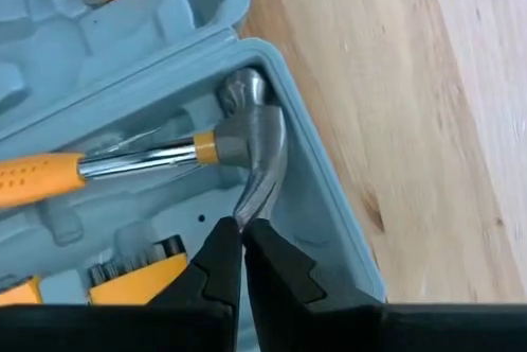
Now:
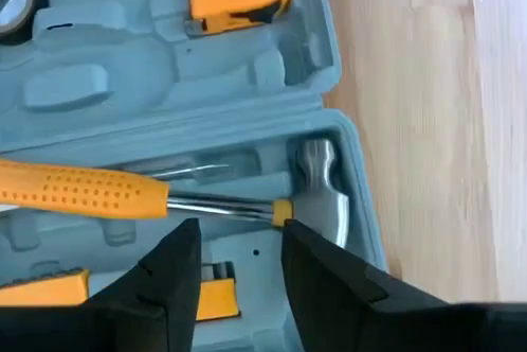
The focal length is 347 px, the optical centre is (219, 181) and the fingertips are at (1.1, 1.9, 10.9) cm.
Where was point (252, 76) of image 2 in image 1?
[159, 28]
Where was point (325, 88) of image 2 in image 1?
[234, 18]
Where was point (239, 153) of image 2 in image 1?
[169, 116]
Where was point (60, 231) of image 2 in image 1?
[8, 242]
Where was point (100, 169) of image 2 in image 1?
[16, 159]
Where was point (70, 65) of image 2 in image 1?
out of view
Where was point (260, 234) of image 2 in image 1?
[203, 198]
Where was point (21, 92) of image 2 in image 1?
out of view
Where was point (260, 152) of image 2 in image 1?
[188, 107]
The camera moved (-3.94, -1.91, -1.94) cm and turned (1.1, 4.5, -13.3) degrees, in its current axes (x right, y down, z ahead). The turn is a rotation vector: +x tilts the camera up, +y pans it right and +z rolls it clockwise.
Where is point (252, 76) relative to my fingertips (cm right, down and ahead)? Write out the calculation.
In image 1: (159, 28)
Lens distortion: small
Corrected for the turn = (159, 28) rotated by (-1.1, -4.5, 13.3) degrees = (168, 21)
Shift in x = 168 - 252 = -84 px
Pixels from centre = 168 - 219 = -51 px
Depth = (focal length × move right - pixels from centre × move ahead) / shift = (347 × (-3.94) - (-51) × (-1.94)) / (-84) = (-1367.18 - 98.94) / (-84) = -1466.12 / (-84) = 17.5 cm
Right of the camera = (x - centre x) × depth / focal length = (252 - 219) × 17.5 / 347 = 1.7 cm
Down from the camera = (y - centre y) × depth / focal length = (76 - 181) × 17.5 / 347 = -5.3 cm
From the fingertips = (right, down, depth) - fingertips = (1.7, -5.3, 17.5) - (1.1, 1.9, 10.9) = (0.6, -7.2, 6.6) cm
Between the fingers? no
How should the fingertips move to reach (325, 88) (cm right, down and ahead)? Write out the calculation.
In image 1: (234, 18)
Lens distortion: small
Corrected for the turn = (234, 18) rotated by (-1.1, -4.5, 13.3) degrees = (243, 31)
Shift in x = 243 - 325 = -82 px
Pixels from centre = 243 - 219 = 24 px
Depth = (focal length × move right - pixels from centre × move ahead) / shift = (347 × (-3.94) - 24 × (-1.94)) / (-82) = (-1367.18 - (-46.56)) / (-82) = -1320.62 / (-82) = 16.1 cm
Right of the camera = (x - centre x) × depth / focal length = (325 - 219) × 16.1 / 347 = 4.9 cm
Down from the camera = (y - centre y) × depth / focal length = (88 - 181) × 16.1 / 347 = -4.3 cm
From the fingertips = (right, down, depth) - fingertips = (4.9, -4.3, 16.1) - (1.1, 1.9, 10.9) = (3.8, -6.2, 5.2) cm
Between the fingers? no
